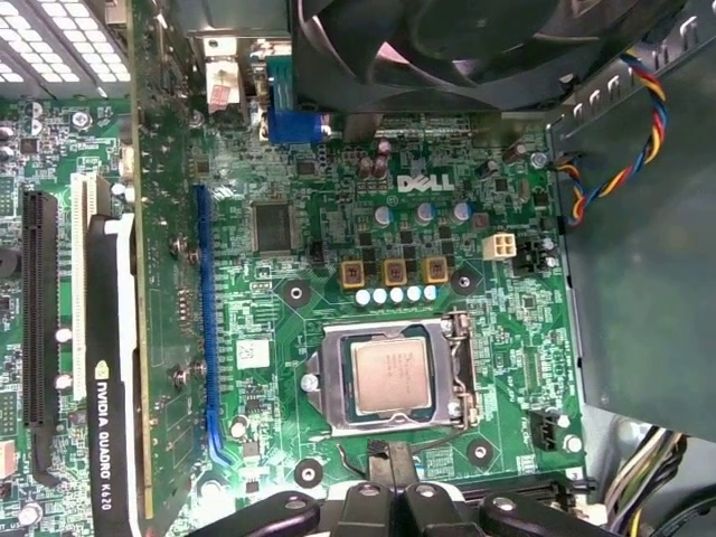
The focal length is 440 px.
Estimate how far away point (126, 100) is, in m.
0.189
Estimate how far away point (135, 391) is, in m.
0.113
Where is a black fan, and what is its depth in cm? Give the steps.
Pixel: (366, 55)
Edges: (293, 55), (614, 55)
Span in the image = 614 - 293 = 321 px
Actual span ≈ 9.2 cm
Distance = focal length · actual span / span in the image = 440 · 9.2 / 321 = 12.6 cm
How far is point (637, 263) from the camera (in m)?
0.174
